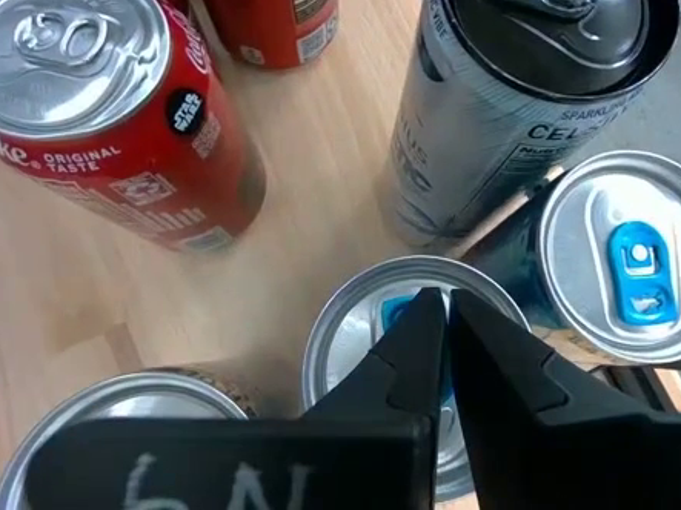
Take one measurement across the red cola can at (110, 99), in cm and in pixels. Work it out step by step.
Real size ≈ 5.9 cm
Endpoints: (54, 190), (168, 6)
Apparent size = √((168 − 54)² + (190 − 6)²) = 216 px
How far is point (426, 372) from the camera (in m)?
0.069
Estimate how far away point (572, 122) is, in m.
0.107
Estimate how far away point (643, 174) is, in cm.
12.3
